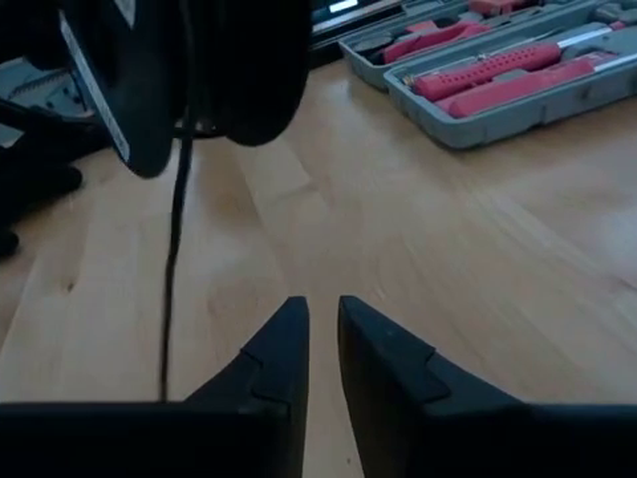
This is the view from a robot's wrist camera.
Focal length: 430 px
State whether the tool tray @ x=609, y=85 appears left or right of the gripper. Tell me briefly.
Right, that's it.
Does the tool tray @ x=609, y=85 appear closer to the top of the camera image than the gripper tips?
Yes.
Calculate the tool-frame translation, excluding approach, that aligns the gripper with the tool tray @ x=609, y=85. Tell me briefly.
The gripper should go 191 millimetres right and 52 millimetres up.
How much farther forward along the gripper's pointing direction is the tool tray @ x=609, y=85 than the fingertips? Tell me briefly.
About 184 millimetres, forward only.
